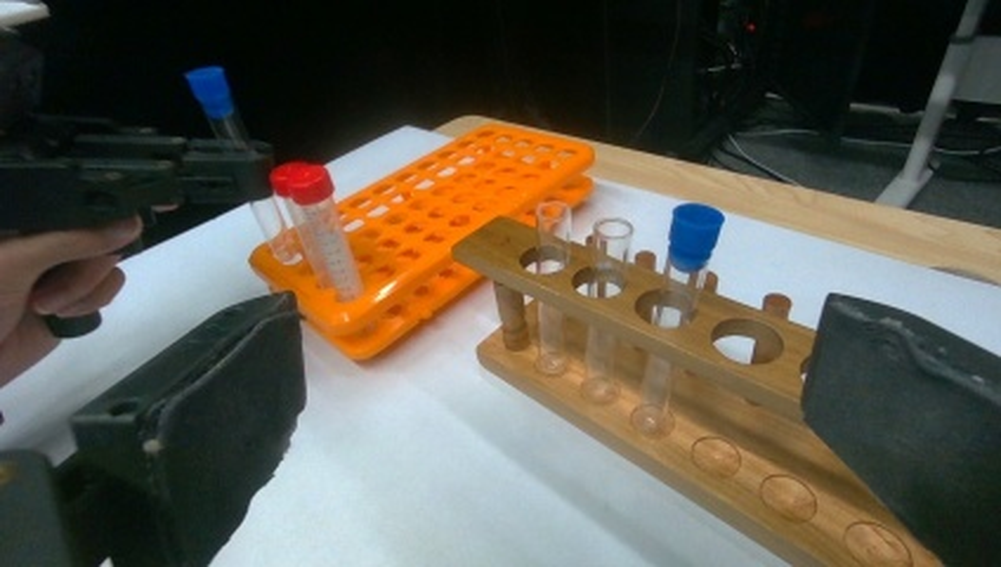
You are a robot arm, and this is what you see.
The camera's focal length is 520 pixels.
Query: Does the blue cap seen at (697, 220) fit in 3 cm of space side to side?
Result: yep
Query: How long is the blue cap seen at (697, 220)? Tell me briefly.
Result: 2.3 cm.
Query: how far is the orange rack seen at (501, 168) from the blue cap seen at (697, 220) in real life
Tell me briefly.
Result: 24.7 cm or so.
